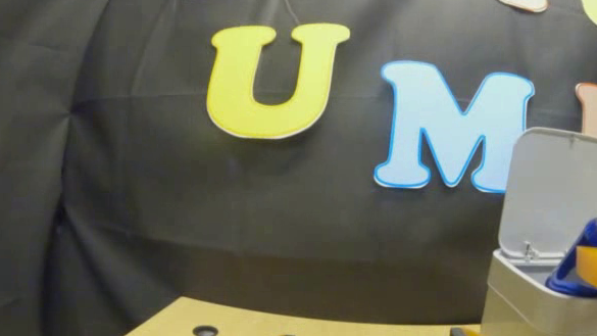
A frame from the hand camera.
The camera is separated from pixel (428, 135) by 72.2 centimeters.
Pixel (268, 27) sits 81.8 centimeters from the camera.
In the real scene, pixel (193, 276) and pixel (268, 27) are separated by 77.8 centimeters, point to point.
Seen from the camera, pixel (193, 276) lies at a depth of 81.1 centimeters.
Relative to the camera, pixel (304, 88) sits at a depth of 78.8 centimeters.
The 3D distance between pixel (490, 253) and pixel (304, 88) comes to 65.7 centimeters.
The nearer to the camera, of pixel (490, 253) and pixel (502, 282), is pixel (502, 282).
